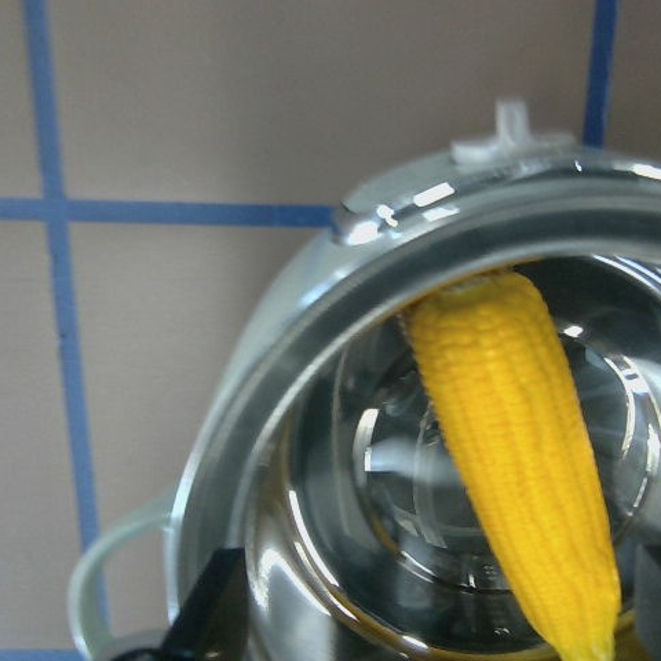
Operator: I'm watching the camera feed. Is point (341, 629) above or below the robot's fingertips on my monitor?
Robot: below
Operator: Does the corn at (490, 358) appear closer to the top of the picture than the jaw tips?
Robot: yes
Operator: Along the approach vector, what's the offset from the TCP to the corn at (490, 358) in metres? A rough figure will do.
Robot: 0.05 meters
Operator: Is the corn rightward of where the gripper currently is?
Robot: yes
